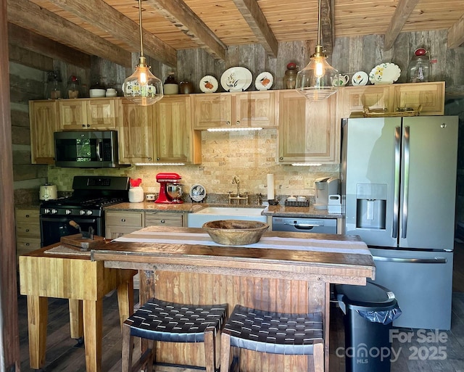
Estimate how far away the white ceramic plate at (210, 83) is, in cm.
433.2
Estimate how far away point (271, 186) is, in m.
4.238
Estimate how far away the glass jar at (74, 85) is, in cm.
456.6
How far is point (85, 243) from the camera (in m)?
2.539
